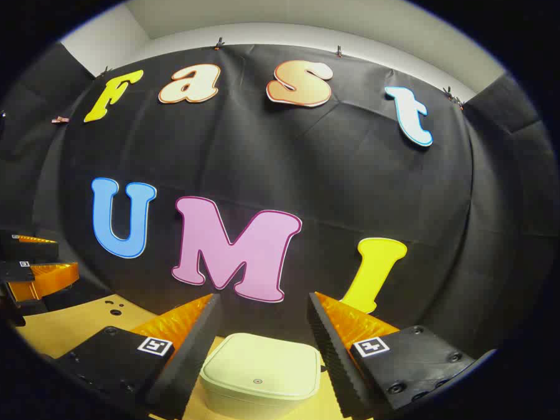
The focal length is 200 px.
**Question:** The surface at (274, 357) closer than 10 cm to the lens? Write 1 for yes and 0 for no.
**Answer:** 0

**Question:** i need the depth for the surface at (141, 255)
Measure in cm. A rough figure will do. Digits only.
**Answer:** 53

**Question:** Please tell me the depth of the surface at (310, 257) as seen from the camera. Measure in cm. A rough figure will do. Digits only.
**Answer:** 49

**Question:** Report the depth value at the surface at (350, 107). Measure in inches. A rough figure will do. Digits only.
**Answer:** 19

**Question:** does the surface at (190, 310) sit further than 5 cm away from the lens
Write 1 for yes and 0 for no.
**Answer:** 1

